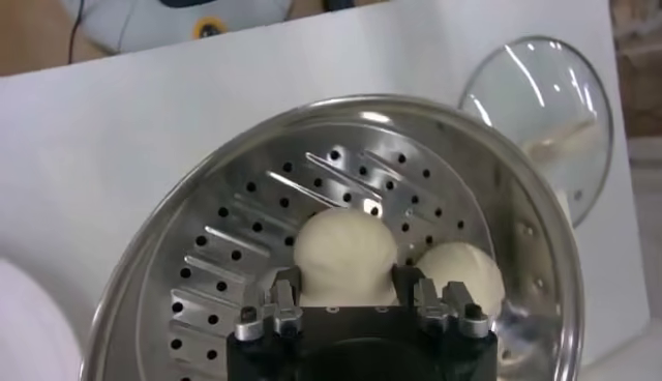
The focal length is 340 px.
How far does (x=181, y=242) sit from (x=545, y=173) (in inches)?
19.33

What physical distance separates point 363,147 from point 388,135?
2.1 centimetres

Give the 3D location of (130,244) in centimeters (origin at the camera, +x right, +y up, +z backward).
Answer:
(-8.6, -2.1, -14.4)

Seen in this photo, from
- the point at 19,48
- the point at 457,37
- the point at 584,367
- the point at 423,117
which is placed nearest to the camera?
the point at 423,117

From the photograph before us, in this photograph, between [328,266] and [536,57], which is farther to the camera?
[536,57]

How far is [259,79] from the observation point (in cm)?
37.6

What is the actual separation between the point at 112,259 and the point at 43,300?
0.199 ft

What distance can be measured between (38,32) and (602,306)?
1425 mm

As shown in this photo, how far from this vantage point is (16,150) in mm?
312

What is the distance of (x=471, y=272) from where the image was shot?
24.2 centimetres

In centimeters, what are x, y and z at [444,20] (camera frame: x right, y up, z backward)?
(14.2, 22.6, -44.3)

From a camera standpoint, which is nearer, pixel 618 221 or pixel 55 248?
pixel 55 248

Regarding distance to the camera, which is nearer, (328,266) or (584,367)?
(328,266)

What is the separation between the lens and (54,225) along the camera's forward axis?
12.80 inches

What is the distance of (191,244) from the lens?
8.58 inches

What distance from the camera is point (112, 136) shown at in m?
0.34

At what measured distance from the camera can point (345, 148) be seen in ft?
0.82

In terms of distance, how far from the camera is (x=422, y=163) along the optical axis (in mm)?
267

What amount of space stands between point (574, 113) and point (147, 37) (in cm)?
87.5

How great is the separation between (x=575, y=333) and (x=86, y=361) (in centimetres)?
29.2

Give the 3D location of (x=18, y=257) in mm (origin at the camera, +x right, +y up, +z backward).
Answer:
(-296, -59, -318)

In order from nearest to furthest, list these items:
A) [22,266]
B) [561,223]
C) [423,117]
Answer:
1. [423,117]
2. [561,223]
3. [22,266]

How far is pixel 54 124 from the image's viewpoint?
12.59 inches
